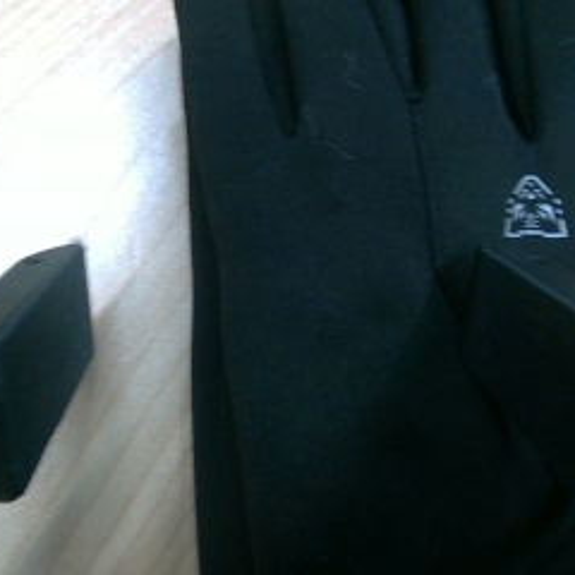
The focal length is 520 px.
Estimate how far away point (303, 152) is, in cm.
10.6
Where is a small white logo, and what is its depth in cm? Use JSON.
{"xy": [535, 219], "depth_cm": 10.0}
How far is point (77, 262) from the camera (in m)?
0.091
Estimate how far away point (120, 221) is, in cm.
11.6
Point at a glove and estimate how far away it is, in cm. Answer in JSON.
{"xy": [401, 137], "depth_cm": 10.7}
